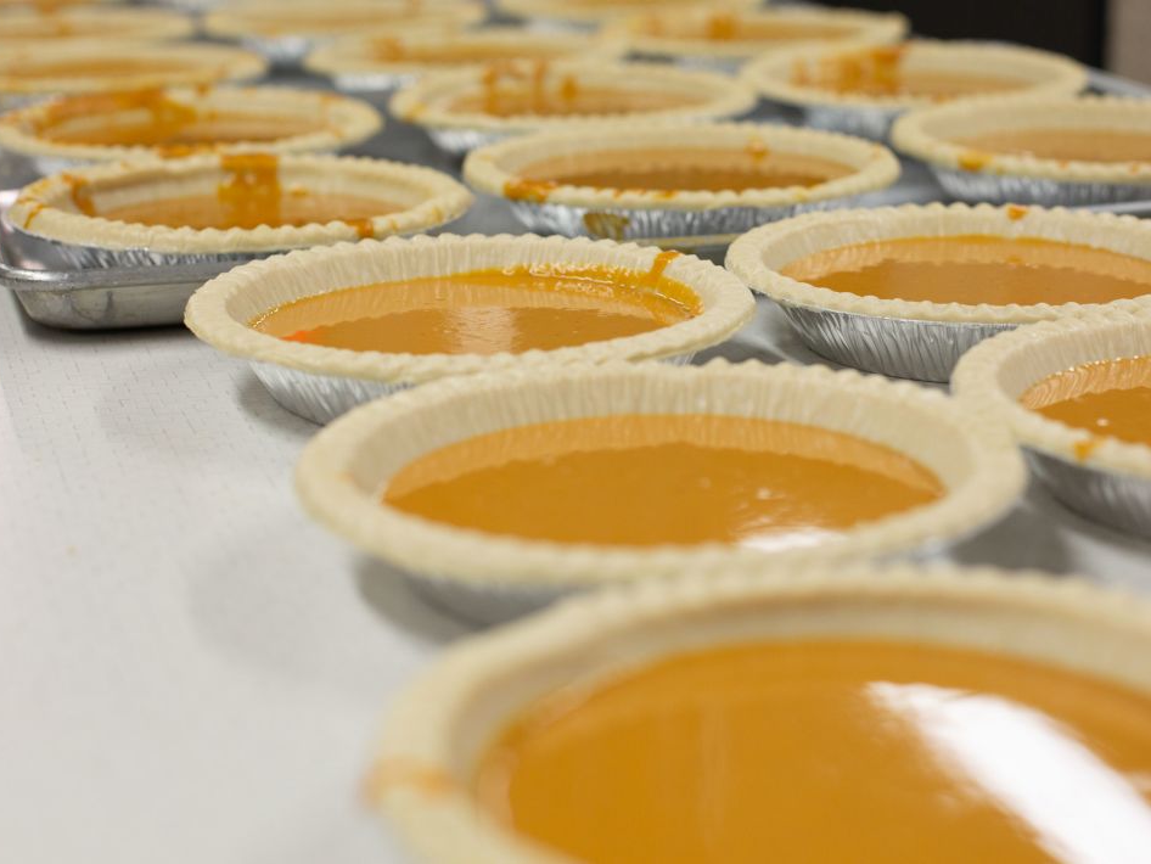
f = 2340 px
What would the pie crust @ 632,392 measure tip to tip? In m, please. approximately 0.245m
